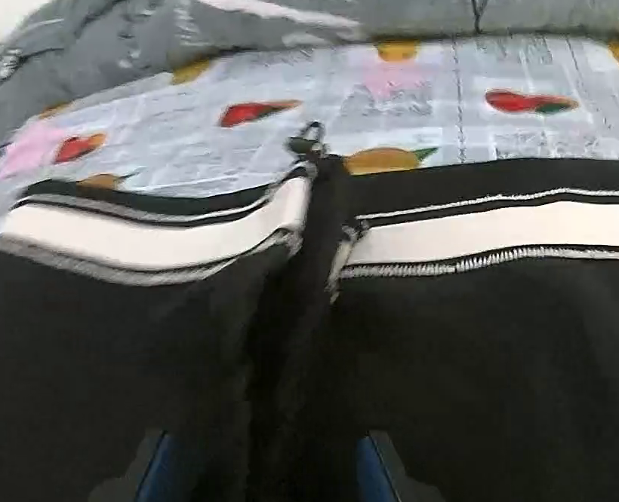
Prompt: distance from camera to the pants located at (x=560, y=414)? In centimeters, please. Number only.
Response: 12.8

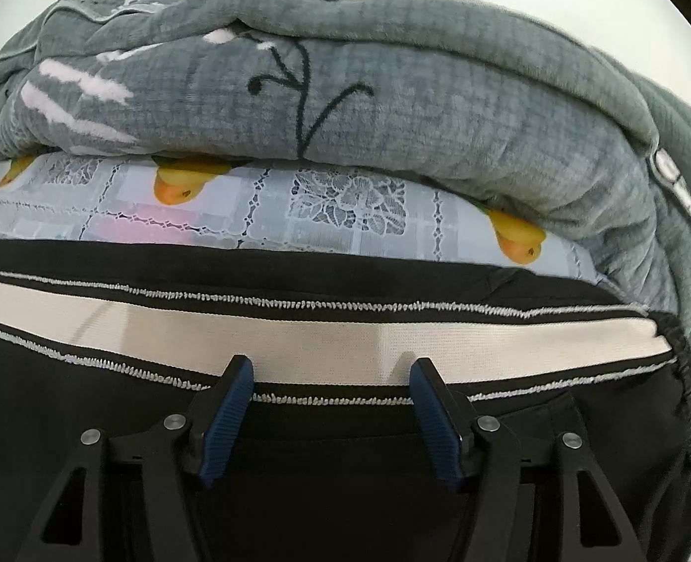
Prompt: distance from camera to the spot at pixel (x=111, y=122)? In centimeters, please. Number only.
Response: 14.1

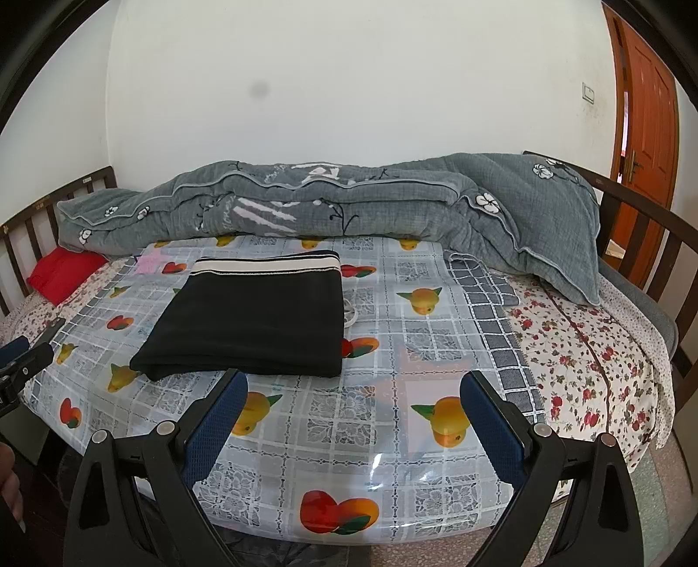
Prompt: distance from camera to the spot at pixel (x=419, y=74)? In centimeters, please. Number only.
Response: 66.3

